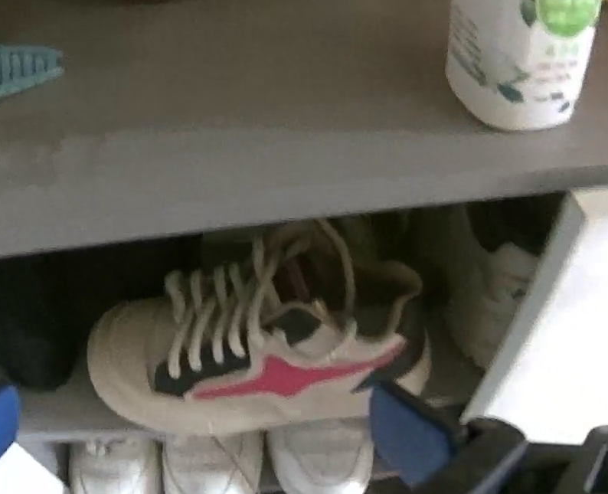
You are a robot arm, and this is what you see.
1. From the camera, how far is the surface at column 565, row 414, in cm?
around 40 cm
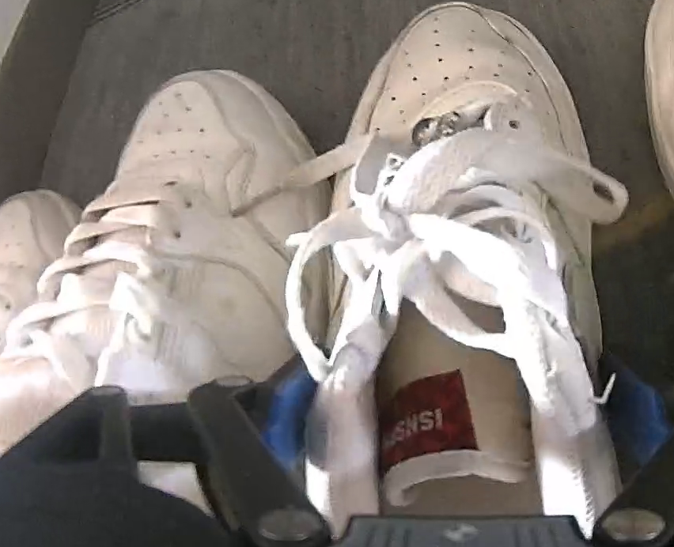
2. From the camera, how far is the surface at column 645, row 110, in cm?
around 22 cm
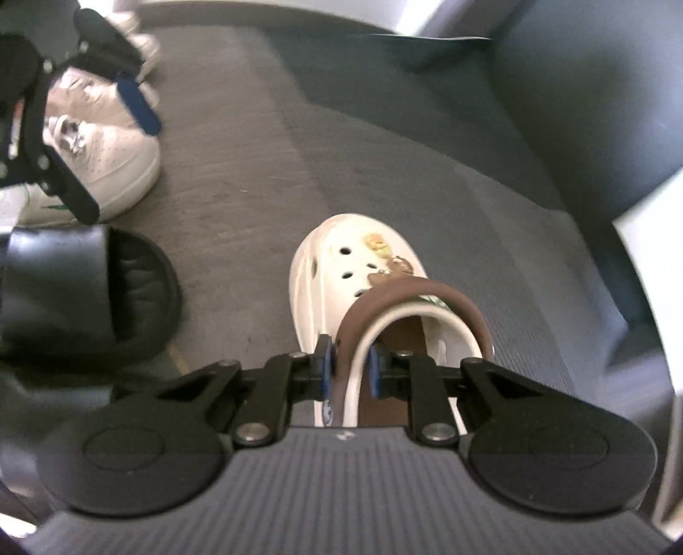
3. From the camera, how far is the surface at column 491, row 394, in cm?
around 7 cm
